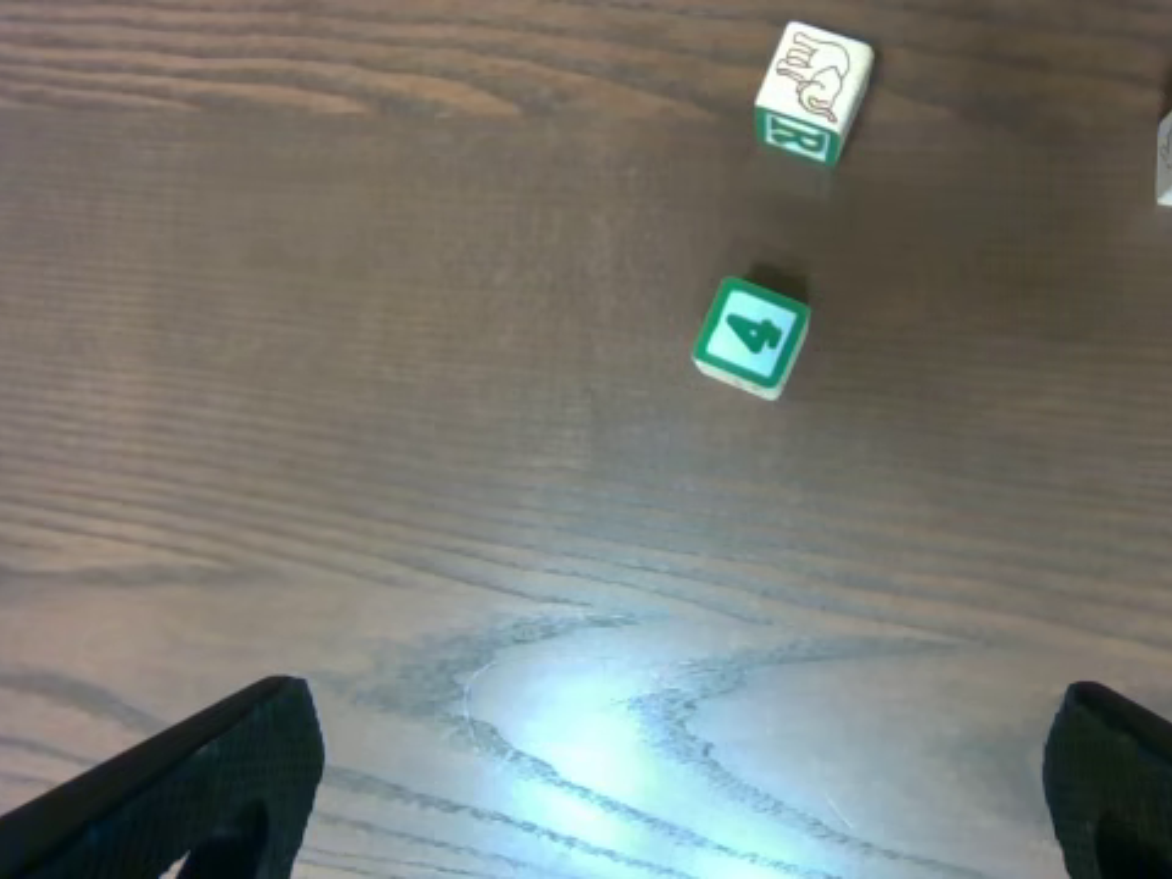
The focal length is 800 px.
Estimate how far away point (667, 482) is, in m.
0.284
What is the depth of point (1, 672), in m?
0.313
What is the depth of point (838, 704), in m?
0.271
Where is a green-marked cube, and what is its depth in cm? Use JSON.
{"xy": [758, 321], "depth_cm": 25.2}
